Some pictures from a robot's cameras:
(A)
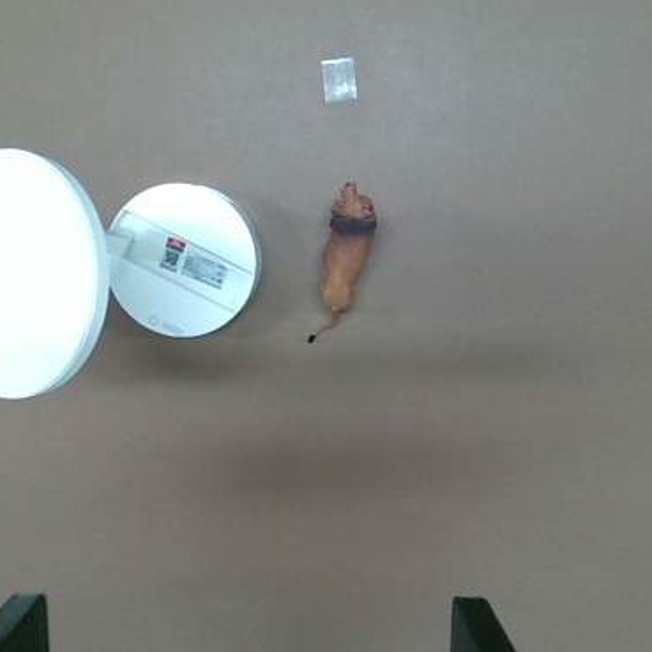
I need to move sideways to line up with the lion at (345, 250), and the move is 4.5 centimetres right.
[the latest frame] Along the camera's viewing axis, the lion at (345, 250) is 48.6 centimetres out.
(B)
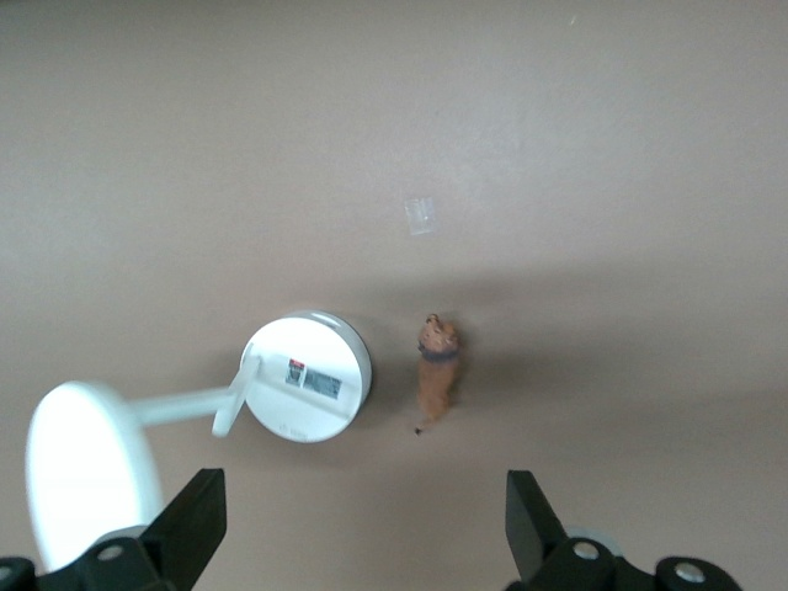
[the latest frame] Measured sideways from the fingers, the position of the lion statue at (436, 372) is 4.1 centimetres right.
